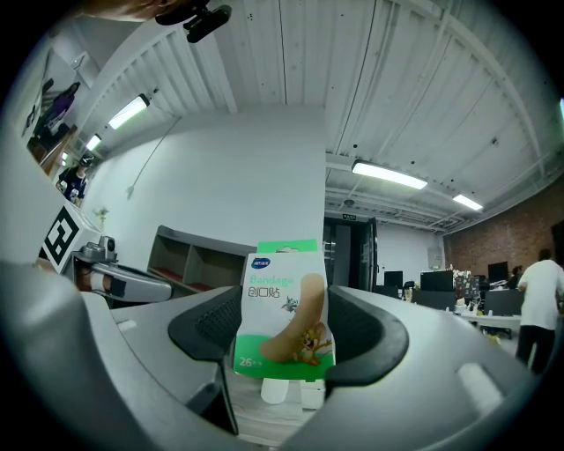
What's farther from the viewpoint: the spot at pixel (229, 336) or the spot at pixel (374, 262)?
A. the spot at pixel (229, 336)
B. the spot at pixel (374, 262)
B

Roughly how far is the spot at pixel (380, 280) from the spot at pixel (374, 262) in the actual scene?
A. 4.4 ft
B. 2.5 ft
B

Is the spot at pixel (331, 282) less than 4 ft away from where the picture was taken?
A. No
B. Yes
A

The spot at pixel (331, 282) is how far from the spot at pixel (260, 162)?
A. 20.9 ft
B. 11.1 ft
B

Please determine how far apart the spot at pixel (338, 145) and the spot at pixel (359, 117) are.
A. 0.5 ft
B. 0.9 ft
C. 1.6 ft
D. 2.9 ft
C

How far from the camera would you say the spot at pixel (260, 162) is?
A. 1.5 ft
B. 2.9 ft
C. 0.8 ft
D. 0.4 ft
B

